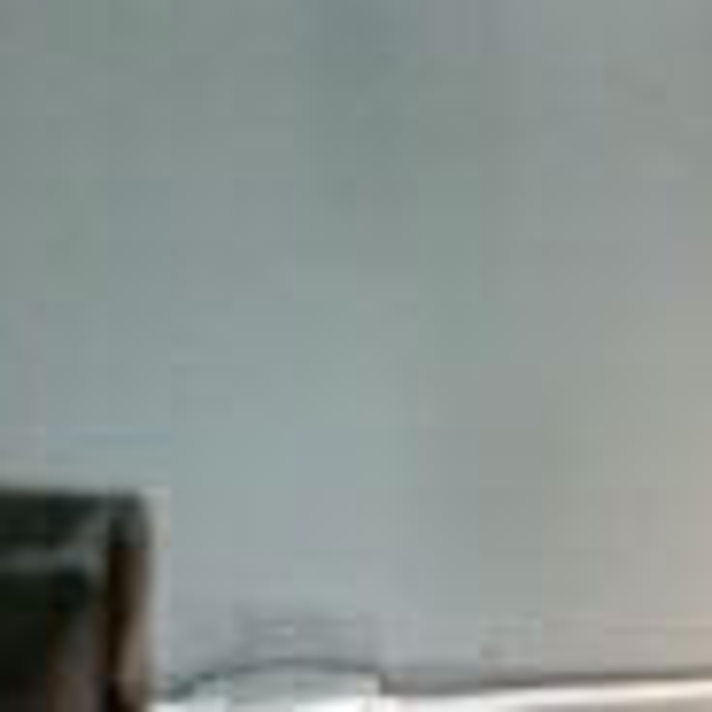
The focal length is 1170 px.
Looking at this photo, what's the depth of the surface at 290,576? Tell me briefly.
Looks like 346 mm.
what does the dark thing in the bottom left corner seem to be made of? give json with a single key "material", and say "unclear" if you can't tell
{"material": "unclear"}
Estimate the distance from the camera to the spot seen at 390,220. Tell me briefly.
Roughly 296 mm from the viewpoint.
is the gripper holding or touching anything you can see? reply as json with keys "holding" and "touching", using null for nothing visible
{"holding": null, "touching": null}
is the camera less than 500 mm away from the surface at 514,189
Write 1 for yes and 0 for no.
1
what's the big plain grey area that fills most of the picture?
it looks like a smooth, plain grey surface, maybe a wall or panel, but it's too blurry to say for sure.
Depth of the surface at 592,267 from the viewer? Tell me briefly.
About 298 mm from the camera.
